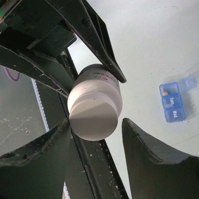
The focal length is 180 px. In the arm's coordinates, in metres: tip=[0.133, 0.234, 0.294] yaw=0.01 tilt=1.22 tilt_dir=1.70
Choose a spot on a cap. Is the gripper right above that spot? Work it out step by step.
Cap: pixel (93, 120)
Going straight down, the gripper lands at: (96, 120)
Gap right in the picture: about 0.001 m
Gap up in the picture: about -0.002 m
Picture right, in the arm's axes = (cos(yaw), sin(yaw)) = (cos(0.01), sin(0.01)) = (1.000, 0.010)
Picture up, in the arm's axes = (-sin(yaw), cos(yaw)) = (-0.010, 1.000)
Move = gap right * picture right + gap up * picture up = 0.001 * (1.000, 0.010) + (-0.002) * (-0.010, 1.000) = (0.001, -0.002) m
Target = tip + move = (0.133, 0.234) + (0.001, -0.002) = (0.134, 0.232) m
Length of the move = sqrt(0.001^2 + (-0.002)^2) = 0.002 m
Lined up (within 0.02 m)? 0.002 < 0.02, so yes
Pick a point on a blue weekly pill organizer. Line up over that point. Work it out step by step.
Blue weekly pill organizer: pixel (173, 101)
Going straight down, the gripper lands at: (96, 120)
Gap right in the picture: about 0.085 m
Gap up in the picture: about 0.084 m
Picture right, in the arm's axes = (cos(yaw), sin(yaw)) = (cos(0.01), sin(0.01)) = (1.000, 0.010)
Picture up, in the arm's axes = (-sin(yaw), cos(yaw)) = (-0.010, 1.000)
Move = gap right * picture right + gap up * picture up = 0.085 * (1.000, 0.010) + 0.084 * (-0.010, 1.000) = (0.084, 0.085) m
Target = tip + move = (0.133, 0.234) + (0.084, 0.085) = (0.217, 0.319) m
Length of the move = sqrt(0.084^2 + 0.085^2) = 0.120 m
Lined up already (within 0.02 m)? 0.120 >= 0.02, so no
